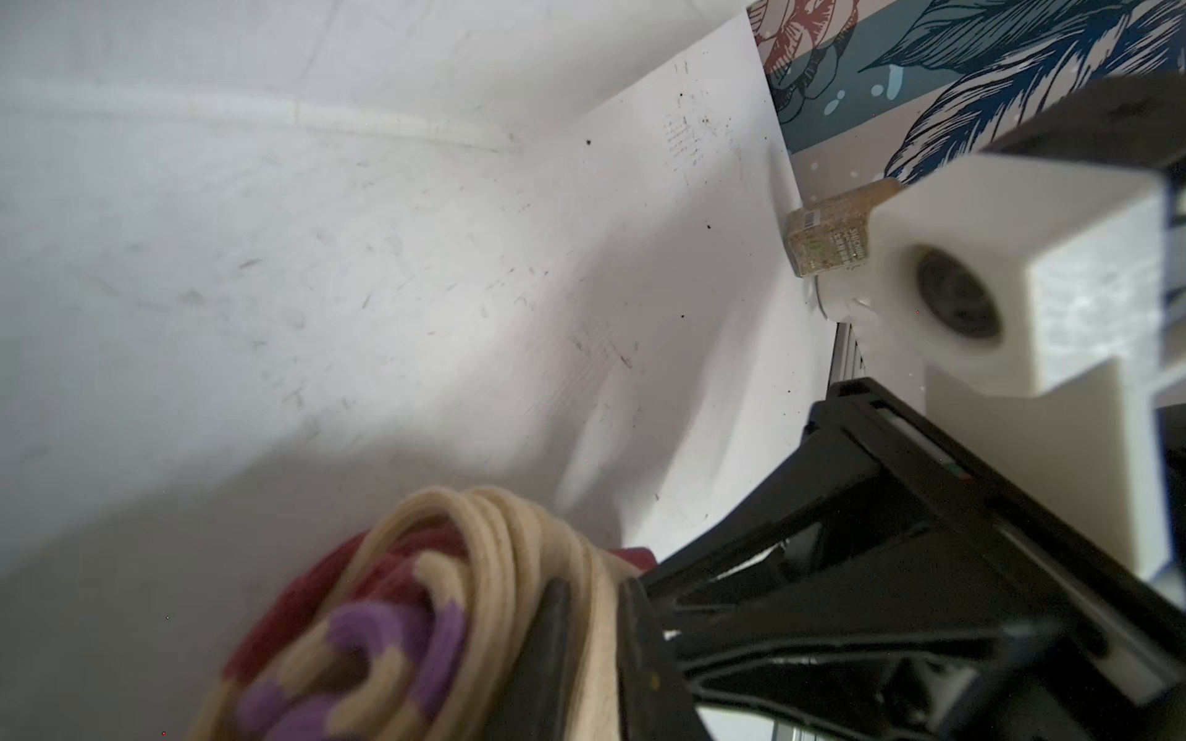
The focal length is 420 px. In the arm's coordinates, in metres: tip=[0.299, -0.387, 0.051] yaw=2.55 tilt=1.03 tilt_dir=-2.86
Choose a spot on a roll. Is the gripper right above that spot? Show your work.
Roll: at (385, 610)
Spot straight below the gripper: (587, 602)
Offset right in the image: about -0.043 m
Offset up in the image: about 0.006 m
Image right, in the arm's axes = (cos(yaw), sin(yaw)) = (cos(2.55), sin(2.55)) = (-0.830, 0.558)
Image up, in the arm's axes = (-sin(yaw), cos(yaw)) = (-0.558, -0.830)
Move = offset right * image right + offset up * image up = -0.043 * (-0.830, 0.558) + 0.006 * (-0.558, -0.830) = (0.032, -0.029) m
New position = tip + move = (0.299, -0.387) + (0.032, -0.029) = (0.331, -0.416) m
Distance to move = sqrt(0.032^2 + (-0.029)^2) = 0.043 m
Lined up (within 0.02 m)? 0.043 >= 0.02, so no
